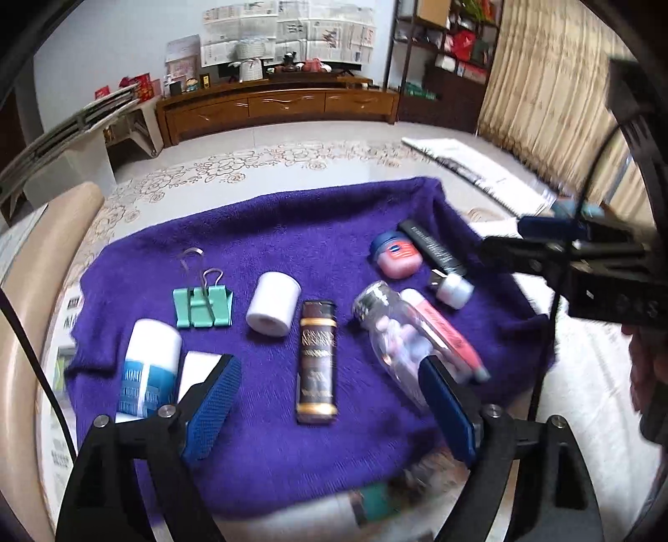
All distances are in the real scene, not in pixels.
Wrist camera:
Straight-line distance, pixel x=496, y=365 to pixel x=372, y=377: 9.4 centimetres.
Between pixel x=517, y=202 and pixel x=435, y=111, the object deeper in the scene is pixel x=435, y=111.
The extra depth of pixel x=333, y=244 over pixel x=372, y=377 is 6.7 centimetres.
Looking through the camera, pixel x=496, y=365 is about 15.2 centimetres away.
